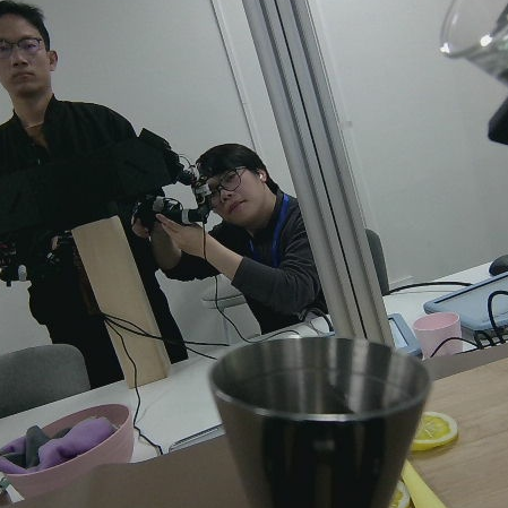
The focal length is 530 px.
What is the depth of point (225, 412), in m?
0.241
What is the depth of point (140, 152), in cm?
115.2
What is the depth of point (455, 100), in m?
2.541
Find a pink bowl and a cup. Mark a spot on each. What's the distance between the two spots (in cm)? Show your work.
Pink bowl: at (114, 449), depth: about 75.7 cm
Cup: at (433, 328), depth: about 82.8 cm
Gap across the image: about 50.8 cm
Depth gap = 82.8 - 75.7 = 7.1 cm
Distance = sqrt(gap across the image^2 + depth gap^2) = sqrt(50.8^2 + 7.1^2) = 51.3 cm
